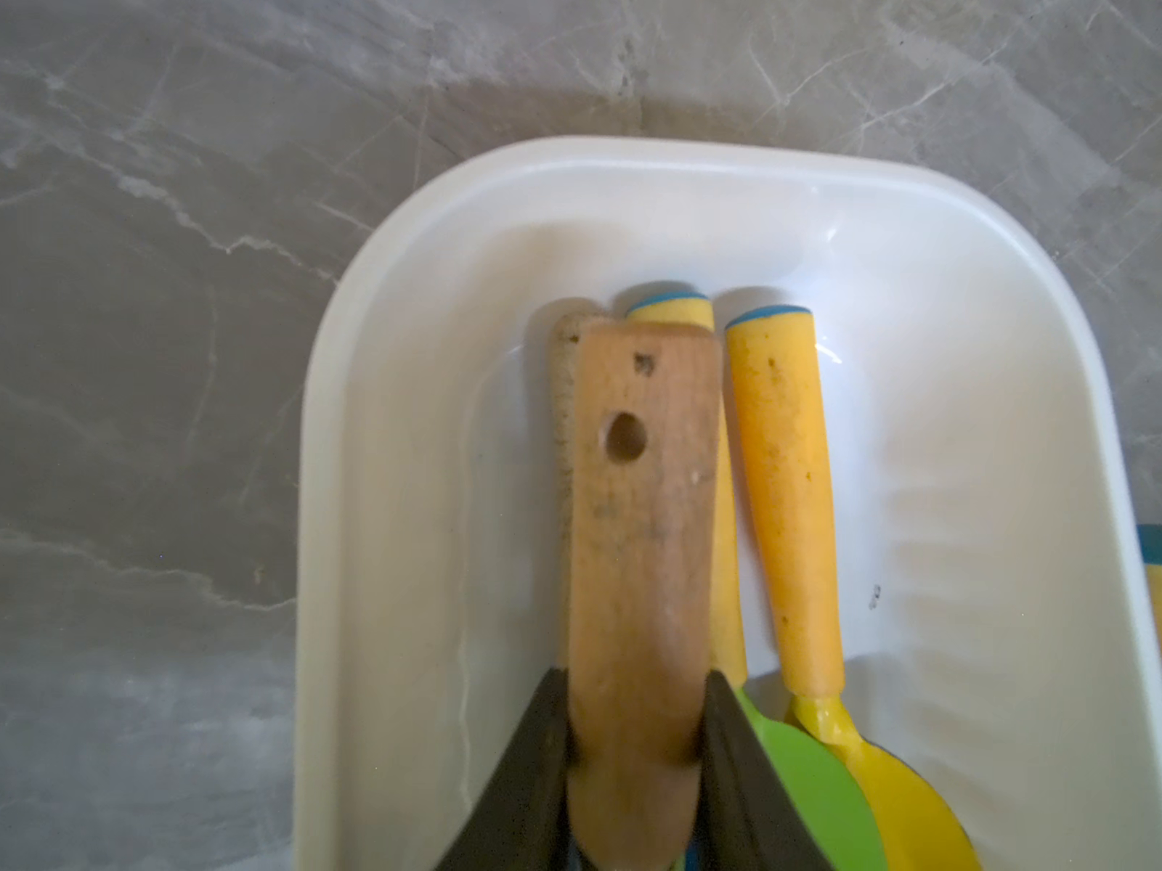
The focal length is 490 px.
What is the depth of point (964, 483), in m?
0.139
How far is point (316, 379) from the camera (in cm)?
7.6
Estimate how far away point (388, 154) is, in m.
0.148
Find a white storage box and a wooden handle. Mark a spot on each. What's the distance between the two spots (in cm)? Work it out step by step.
White storage box: pixel (1006, 676), depth ≈ 13.0 cm
Wooden handle: pixel (647, 367), depth ≈ 7.1 cm
Offset across the image ≈ 12.2 cm
Depth offset = 13.0 - 7.1 = 5.9 cm
Distance = sqrt(offset across the image^2 + depth offset^2) = sqrt(12.2^2 + 5.9^2) = 13.6 cm
